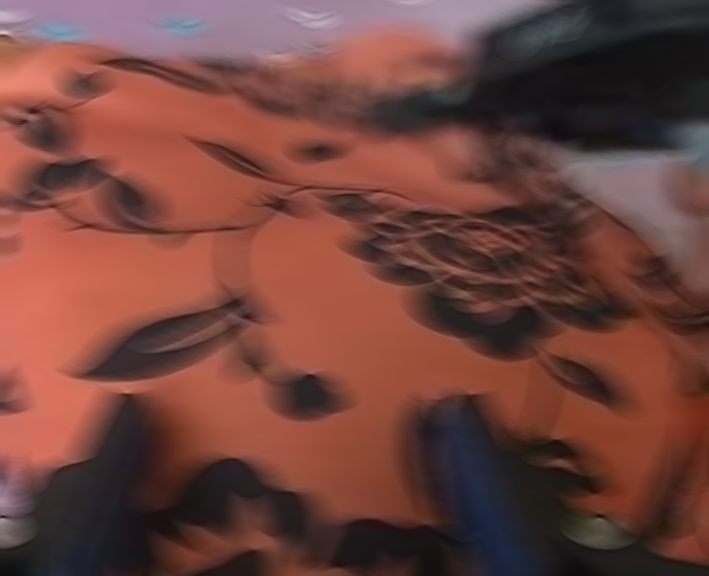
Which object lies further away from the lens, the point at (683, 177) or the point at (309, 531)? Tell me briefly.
The point at (683, 177), by depth.
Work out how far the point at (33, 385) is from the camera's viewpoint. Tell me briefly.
Somewhere near 13.0cm.
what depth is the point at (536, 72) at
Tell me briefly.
Somewhere near 18.2cm.
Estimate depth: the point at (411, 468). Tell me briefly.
The camera is 12.4cm from the point at (411, 468).
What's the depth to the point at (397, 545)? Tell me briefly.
Maybe 11.5cm.
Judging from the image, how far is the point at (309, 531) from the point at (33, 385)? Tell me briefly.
Around 6.8cm.
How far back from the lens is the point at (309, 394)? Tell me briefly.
12.9cm from the camera.
